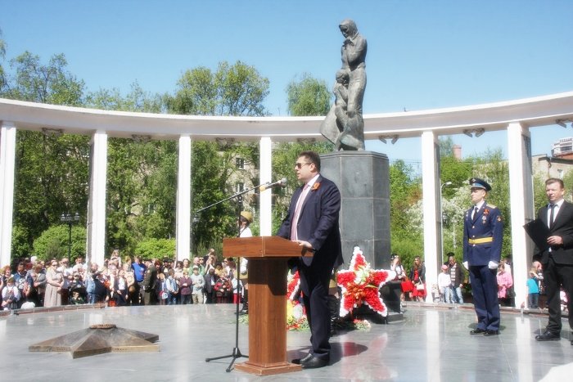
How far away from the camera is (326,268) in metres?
6.09

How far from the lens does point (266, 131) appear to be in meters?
24.0

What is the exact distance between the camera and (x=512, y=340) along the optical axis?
7.70m

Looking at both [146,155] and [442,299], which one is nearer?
[442,299]

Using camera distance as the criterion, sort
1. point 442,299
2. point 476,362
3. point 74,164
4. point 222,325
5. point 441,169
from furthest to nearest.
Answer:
point 441,169
point 74,164
point 442,299
point 222,325
point 476,362

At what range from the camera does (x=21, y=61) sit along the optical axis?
44.2m

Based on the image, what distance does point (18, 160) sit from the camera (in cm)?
4162

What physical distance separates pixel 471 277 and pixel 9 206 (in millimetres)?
16769

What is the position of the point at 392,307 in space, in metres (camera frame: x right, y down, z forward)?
(1.71, 1.89, 10.05)

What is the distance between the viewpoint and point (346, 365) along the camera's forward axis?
5949 mm

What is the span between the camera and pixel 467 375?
214 inches

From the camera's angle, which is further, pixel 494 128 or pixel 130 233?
pixel 130 233

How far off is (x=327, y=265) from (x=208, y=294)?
39.2ft

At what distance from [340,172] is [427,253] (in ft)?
42.1

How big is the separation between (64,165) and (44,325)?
35.1m

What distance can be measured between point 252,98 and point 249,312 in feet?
148

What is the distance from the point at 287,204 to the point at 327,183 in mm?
43558

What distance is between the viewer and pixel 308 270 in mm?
6000

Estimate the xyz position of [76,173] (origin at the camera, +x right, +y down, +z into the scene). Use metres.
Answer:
(-14.67, -1.20, 43.56)

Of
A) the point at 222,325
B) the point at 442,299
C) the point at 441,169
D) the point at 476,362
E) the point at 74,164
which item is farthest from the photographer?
the point at 441,169

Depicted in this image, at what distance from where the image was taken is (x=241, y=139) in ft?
81.1

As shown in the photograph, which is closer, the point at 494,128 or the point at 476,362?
the point at 476,362

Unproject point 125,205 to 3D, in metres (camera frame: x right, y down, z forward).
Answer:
(-11.74, 1.08, 45.50)
